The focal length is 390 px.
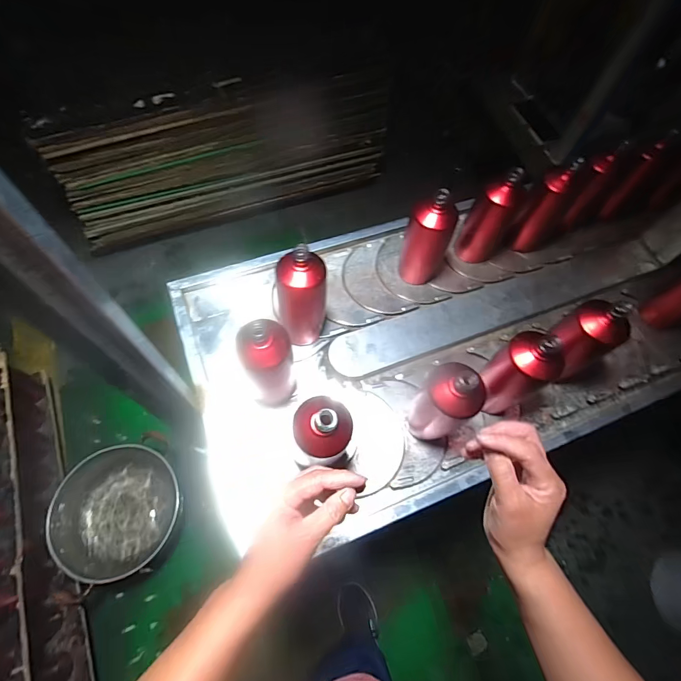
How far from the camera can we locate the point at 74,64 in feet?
3.385

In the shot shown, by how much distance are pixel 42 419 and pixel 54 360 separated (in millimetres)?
209

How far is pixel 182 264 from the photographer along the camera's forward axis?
1590 mm

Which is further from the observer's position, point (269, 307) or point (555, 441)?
point (269, 307)

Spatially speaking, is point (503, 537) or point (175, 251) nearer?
point (503, 537)

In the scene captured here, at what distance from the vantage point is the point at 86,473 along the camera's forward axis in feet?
3.483

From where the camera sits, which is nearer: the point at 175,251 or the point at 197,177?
the point at 197,177

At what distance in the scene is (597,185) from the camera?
0.818 meters

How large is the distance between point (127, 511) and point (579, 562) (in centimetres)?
136.7

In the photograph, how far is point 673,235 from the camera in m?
0.819

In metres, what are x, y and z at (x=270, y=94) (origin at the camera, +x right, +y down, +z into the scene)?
(-0.239, -0.838, 1.322)

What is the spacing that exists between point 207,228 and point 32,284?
1.347 meters

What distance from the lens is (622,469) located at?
1340 mm

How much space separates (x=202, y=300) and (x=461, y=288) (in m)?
0.518

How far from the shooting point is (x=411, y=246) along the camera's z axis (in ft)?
2.356

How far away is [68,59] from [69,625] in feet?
4.792

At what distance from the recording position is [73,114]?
3.624 feet

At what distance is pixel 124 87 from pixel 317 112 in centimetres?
62.8

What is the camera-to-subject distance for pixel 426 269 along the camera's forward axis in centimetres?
77.7

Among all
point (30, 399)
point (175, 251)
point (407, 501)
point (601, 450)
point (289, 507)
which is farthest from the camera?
point (175, 251)

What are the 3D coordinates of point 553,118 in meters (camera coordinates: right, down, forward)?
(0.717, -0.749, 1.331)

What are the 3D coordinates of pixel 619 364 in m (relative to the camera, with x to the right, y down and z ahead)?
(0.537, 0.047, 0.761)

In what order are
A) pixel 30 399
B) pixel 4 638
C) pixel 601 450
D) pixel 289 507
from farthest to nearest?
pixel 601 450 → pixel 30 399 → pixel 4 638 → pixel 289 507
